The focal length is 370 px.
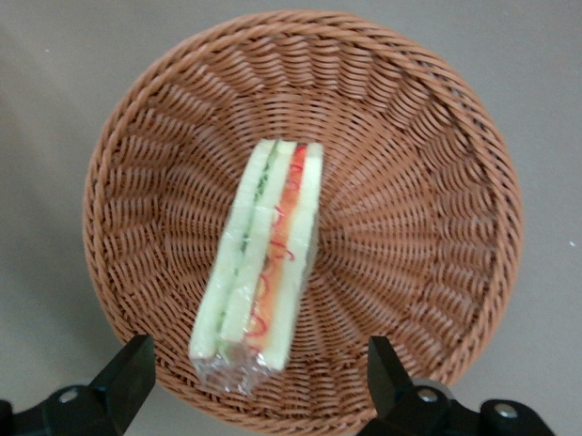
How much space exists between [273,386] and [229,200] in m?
0.15

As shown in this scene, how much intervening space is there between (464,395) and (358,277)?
0.489 feet

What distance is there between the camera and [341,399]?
0.900 feet

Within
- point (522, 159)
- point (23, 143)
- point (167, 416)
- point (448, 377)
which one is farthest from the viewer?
point (167, 416)

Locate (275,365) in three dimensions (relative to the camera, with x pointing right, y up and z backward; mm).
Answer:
(-8, -74, -181)

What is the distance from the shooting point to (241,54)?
232 millimetres

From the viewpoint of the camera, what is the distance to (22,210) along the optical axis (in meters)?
0.32

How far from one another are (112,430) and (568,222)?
0.32 meters

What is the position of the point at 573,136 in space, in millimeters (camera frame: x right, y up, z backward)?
(204, 59, -263)

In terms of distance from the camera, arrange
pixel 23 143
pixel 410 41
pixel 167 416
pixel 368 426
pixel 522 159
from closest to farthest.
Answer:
pixel 368 426, pixel 410 41, pixel 522 159, pixel 23 143, pixel 167 416

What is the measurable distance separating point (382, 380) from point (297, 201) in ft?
0.40

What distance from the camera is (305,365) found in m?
0.30

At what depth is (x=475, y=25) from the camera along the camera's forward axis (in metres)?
0.26

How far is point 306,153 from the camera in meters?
0.24

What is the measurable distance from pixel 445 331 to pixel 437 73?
172 mm

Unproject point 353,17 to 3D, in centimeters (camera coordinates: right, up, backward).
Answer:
(3.7, 11.7, -21.4)

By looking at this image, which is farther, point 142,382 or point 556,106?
point 556,106

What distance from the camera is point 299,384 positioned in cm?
28.8

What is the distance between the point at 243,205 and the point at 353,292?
12.0 centimetres

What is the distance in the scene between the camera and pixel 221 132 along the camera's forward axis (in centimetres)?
27.5

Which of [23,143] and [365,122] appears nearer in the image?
[365,122]

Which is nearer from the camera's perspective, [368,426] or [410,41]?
[368,426]

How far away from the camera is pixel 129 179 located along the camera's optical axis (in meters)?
0.26
